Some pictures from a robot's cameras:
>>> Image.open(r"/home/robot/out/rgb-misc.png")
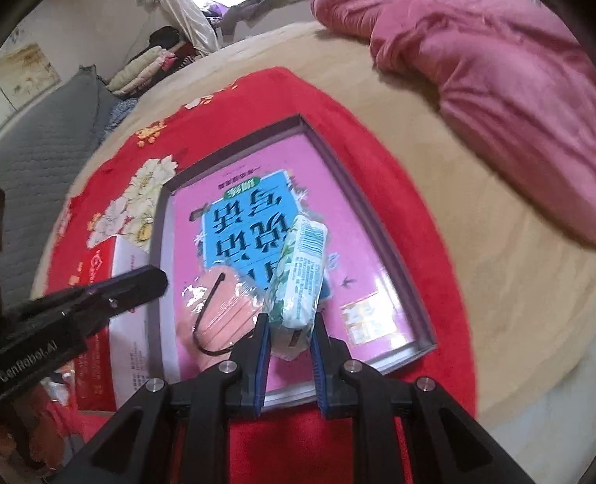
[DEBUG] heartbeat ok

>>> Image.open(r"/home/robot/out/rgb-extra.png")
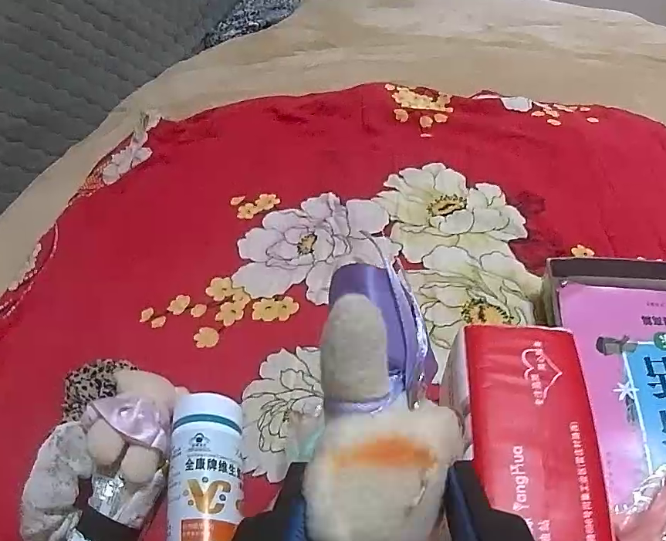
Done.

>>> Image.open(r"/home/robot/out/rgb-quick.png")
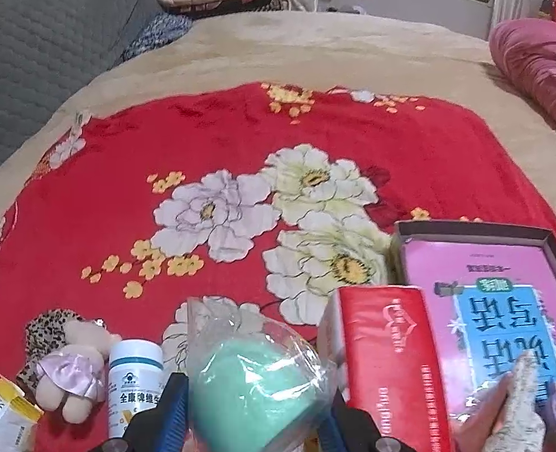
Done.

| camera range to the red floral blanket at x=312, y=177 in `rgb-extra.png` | 55.0 cm. |
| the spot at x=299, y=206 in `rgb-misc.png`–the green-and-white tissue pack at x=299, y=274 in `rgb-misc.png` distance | 12.9 cm. |
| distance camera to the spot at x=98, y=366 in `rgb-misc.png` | 12.2 cm. |
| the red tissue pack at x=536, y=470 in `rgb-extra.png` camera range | 18.2 cm. |
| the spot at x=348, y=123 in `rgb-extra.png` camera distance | 62.2 cm. |
